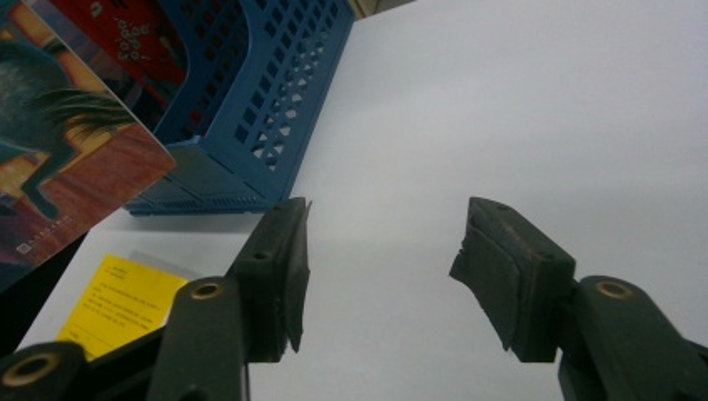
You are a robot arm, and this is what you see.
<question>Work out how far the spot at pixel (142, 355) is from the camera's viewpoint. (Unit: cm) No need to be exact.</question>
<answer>About 6 centimetres.</answer>
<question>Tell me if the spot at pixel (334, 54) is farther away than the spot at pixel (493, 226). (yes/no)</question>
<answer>Yes.</answer>
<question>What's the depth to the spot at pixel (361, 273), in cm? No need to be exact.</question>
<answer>About 24 centimetres.</answer>
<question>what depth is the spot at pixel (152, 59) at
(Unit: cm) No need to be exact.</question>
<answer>About 33 centimetres.</answer>
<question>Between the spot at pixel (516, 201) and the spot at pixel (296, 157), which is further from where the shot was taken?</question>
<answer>The spot at pixel (296, 157).</answer>
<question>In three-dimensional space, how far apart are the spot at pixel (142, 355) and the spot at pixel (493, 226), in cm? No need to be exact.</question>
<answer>About 7 centimetres.</answer>
